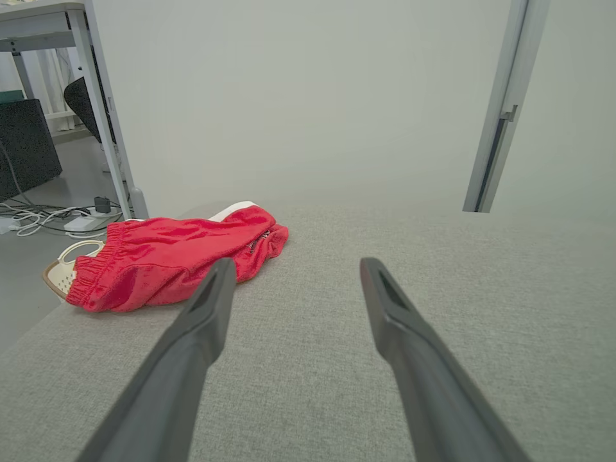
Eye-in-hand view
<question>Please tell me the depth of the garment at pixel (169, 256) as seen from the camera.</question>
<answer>Approx. 27.4 cm</answer>
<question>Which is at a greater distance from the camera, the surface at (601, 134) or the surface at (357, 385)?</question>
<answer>The surface at (601, 134)</answer>
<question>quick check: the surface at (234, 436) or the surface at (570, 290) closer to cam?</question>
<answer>The surface at (234, 436)</answer>
